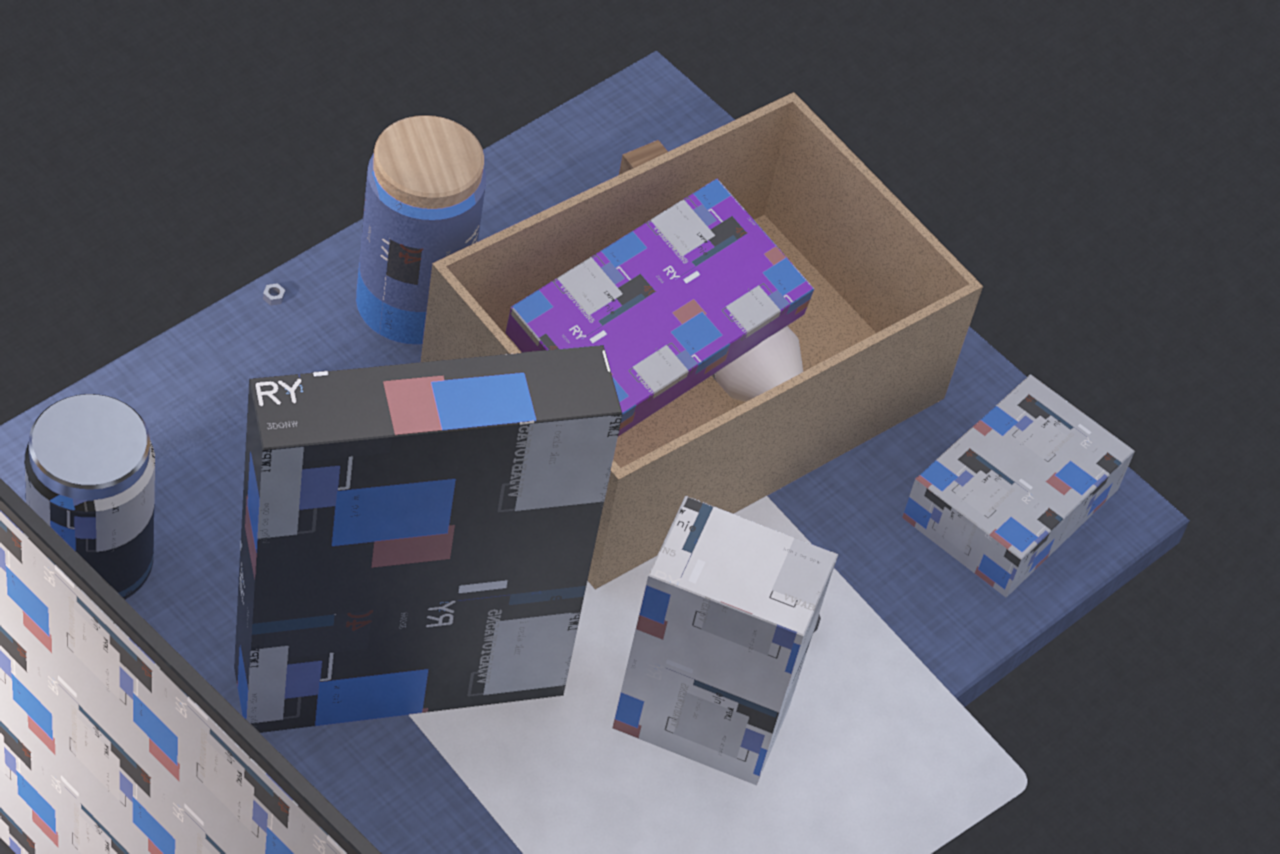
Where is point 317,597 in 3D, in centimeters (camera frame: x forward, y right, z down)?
(177.4, -18.6, 9.8)

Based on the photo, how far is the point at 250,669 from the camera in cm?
181.9

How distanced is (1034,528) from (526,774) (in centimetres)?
37.3

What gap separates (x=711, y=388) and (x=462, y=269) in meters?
0.207

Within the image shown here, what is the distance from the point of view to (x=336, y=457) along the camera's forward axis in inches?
65.73

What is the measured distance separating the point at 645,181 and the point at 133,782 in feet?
2.332

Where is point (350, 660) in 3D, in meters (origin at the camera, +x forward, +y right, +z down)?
(1.836, -0.172, 0.139)

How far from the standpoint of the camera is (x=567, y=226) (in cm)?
202.8

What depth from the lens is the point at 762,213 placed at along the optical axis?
2.186 meters

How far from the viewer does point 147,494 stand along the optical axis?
1857 millimetres

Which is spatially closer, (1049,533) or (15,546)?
(15,546)

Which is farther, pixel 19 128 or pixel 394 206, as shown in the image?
pixel 19 128

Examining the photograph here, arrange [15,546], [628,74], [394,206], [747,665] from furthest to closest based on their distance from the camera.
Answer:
1. [628,74]
2. [394,206]
3. [747,665]
4. [15,546]

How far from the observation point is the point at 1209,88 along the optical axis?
10.627 feet

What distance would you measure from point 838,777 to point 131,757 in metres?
0.589

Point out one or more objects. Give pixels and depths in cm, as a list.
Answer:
- box [1017, 485]: 201.7 cm

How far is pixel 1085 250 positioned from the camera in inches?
121.06

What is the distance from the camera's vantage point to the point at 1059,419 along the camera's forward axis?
205.6 centimetres
